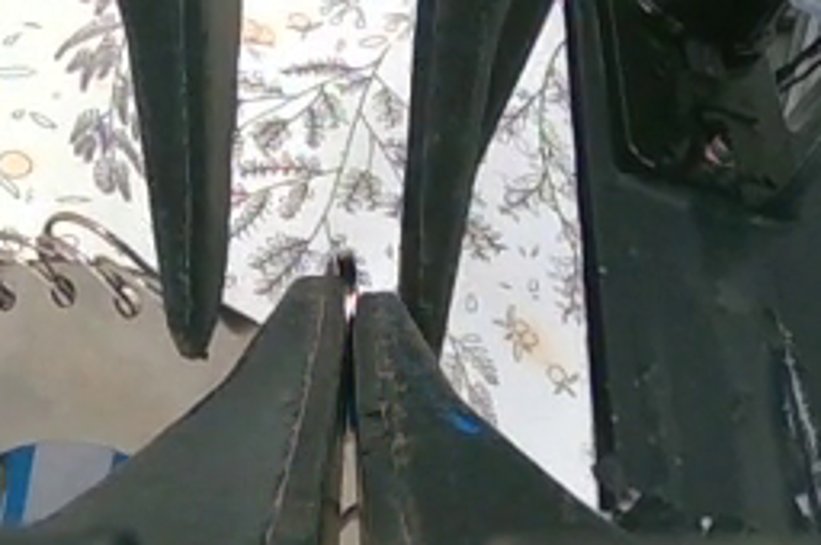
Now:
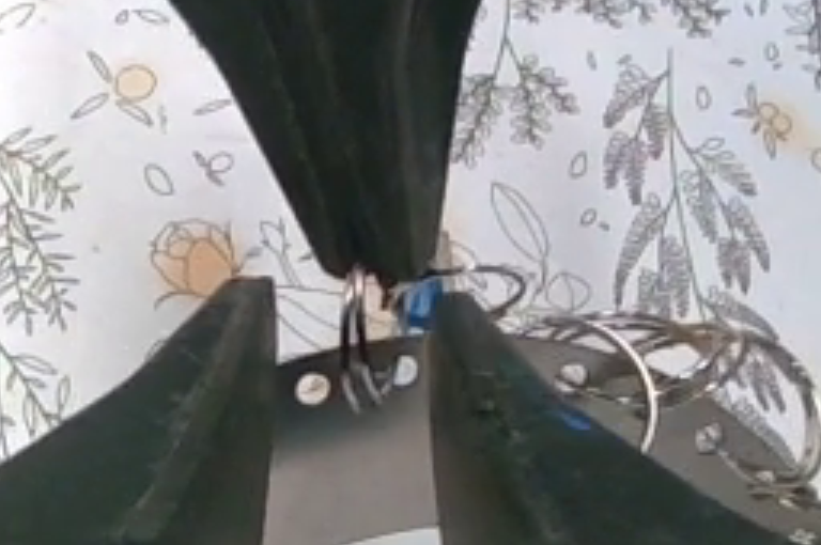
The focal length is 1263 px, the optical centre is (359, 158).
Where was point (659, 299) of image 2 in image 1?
hidden
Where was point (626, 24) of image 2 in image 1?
hidden
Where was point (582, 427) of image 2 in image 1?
on the gripper
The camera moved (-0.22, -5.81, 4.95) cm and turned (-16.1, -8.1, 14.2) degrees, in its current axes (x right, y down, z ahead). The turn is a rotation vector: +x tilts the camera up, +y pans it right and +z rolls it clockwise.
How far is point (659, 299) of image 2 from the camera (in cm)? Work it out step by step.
Match in image 1: hidden, so can't triangulate
Depth by eye ≈ 26.8 cm
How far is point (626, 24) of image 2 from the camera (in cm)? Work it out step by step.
Match in image 1: hidden, so can't triangulate
Depth by eye ≈ 30.4 cm
